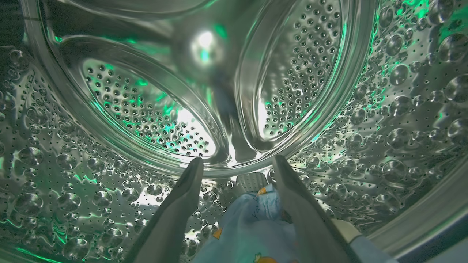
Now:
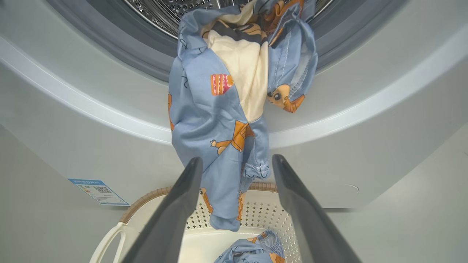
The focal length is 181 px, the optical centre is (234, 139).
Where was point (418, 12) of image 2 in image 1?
out of view
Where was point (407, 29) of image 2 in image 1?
out of view
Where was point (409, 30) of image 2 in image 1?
out of view
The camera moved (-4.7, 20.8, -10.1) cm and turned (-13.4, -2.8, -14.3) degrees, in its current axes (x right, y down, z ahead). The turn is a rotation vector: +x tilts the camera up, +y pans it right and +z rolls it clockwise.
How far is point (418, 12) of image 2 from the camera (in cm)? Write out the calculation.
Match in image 1: out of view, so can't triangulate
Depth by eye ≈ 14.5 cm
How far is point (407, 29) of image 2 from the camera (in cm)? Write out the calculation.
Match in image 1: out of view, so can't triangulate
Depth by eye ≈ 15.3 cm
